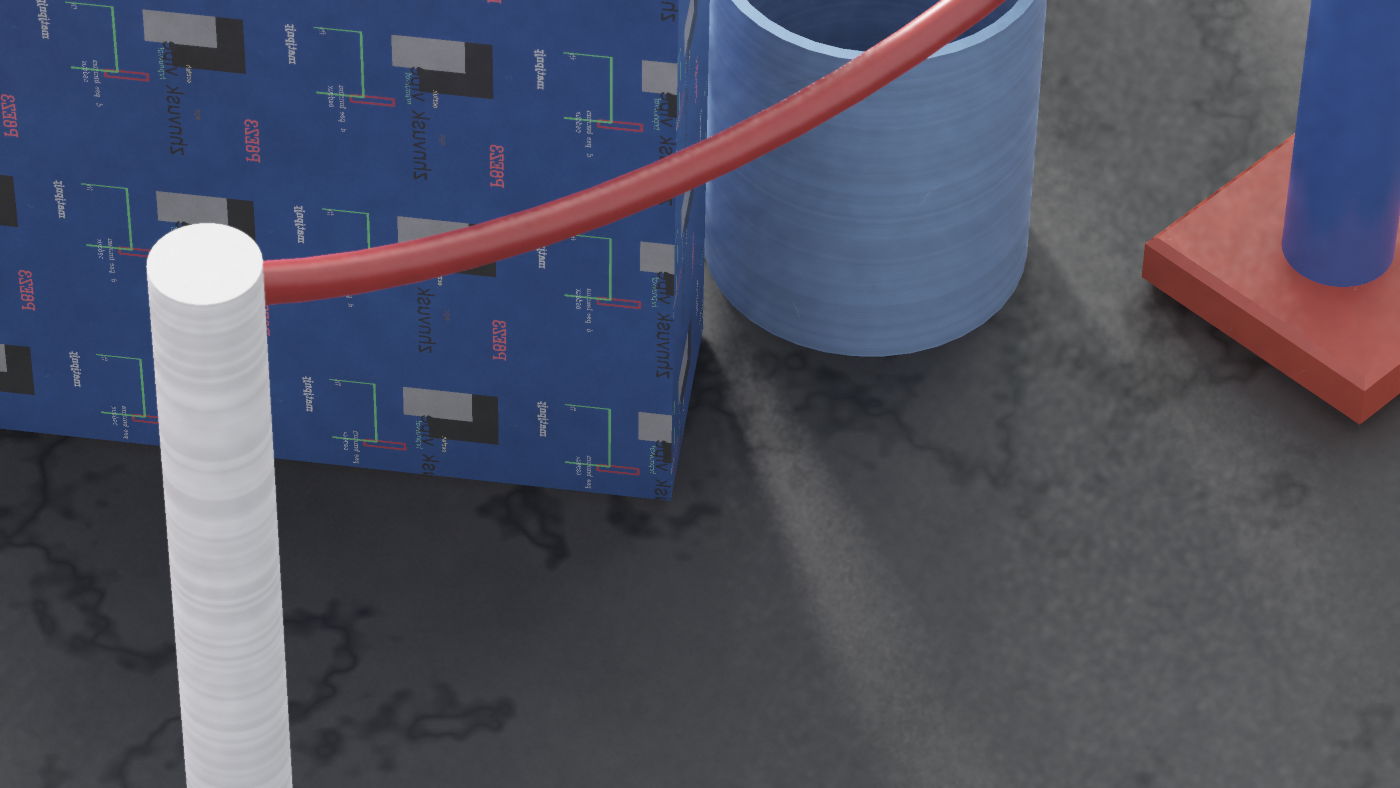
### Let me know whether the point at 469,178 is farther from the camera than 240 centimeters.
No

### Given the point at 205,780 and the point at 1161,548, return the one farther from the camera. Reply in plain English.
Depth comparison of the point at 205,780 and the point at 1161,548: the farther is the point at 1161,548.

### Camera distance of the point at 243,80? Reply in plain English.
The camera depth at the point at 243,80 is 122 centimeters.

